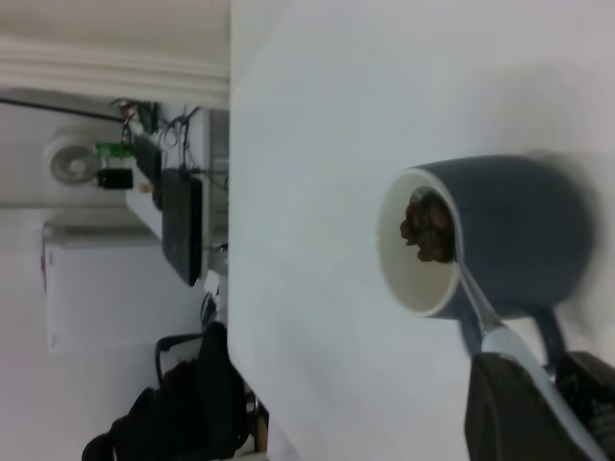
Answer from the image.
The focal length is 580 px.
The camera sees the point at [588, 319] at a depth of 30.8 centimetres.
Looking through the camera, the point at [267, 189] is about 72.4 centimetres away.
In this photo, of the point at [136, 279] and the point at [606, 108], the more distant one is the point at [136, 279].
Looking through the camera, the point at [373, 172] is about 49.5 centimetres away.
